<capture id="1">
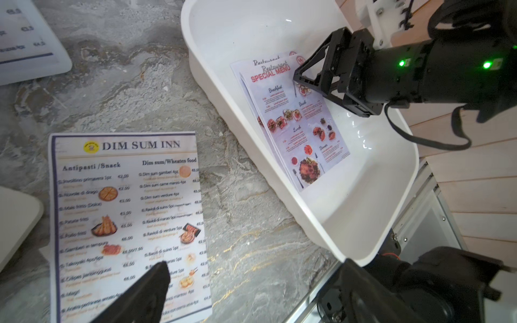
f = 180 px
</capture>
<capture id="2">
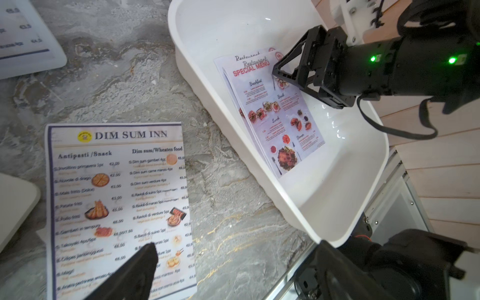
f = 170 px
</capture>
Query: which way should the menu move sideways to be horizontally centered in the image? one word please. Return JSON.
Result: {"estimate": "right"}
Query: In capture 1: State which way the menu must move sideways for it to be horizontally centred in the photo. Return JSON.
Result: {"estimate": "right"}
